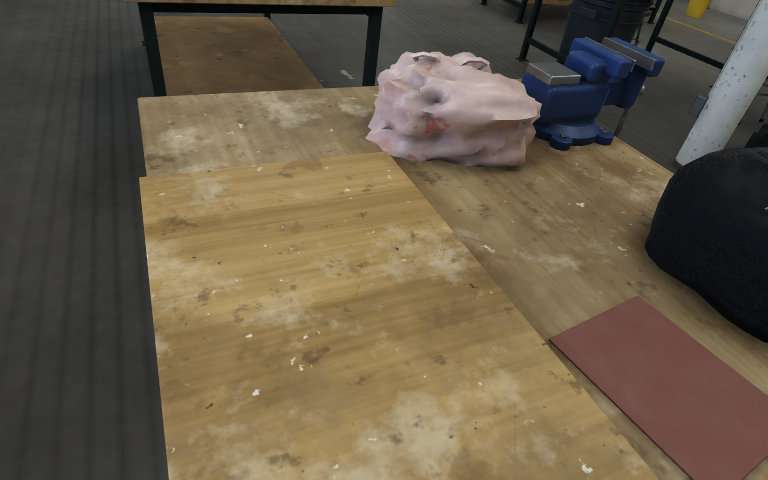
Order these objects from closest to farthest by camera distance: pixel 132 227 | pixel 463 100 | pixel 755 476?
1. pixel 755 476
2. pixel 463 100
3. pixel 132 227

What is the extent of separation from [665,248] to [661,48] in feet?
18.405

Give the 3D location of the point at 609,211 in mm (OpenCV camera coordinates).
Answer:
(395, -50, 858)

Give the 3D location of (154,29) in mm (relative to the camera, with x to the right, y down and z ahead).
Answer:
(-819, -751, 1748)

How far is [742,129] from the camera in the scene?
365.8cm

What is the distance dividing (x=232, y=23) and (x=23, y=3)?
1907 mm

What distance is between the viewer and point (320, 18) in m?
4.647

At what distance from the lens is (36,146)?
2.366m

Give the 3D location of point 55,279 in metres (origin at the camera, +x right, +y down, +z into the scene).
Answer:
(-1.154, 0.139, 1.721)

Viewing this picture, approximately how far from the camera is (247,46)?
10.581 ft

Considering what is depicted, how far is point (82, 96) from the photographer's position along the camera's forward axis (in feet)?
9.282

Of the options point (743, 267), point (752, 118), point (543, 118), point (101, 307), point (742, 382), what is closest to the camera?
point (742, 382)

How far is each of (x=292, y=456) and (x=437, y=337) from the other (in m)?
0.211

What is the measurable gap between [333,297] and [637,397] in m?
0.365

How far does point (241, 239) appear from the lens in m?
0.666

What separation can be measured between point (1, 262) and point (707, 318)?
211.2 centimetres

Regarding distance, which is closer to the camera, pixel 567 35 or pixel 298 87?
pixel 298 87

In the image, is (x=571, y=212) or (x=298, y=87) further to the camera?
(x=298, y=87)

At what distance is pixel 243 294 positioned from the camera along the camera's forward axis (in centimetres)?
58.7

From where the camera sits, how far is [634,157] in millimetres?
1043

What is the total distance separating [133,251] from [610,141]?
1.684 metres

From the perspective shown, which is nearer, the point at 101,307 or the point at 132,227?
the point at 101,307

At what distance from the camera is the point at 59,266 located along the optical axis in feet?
5.812
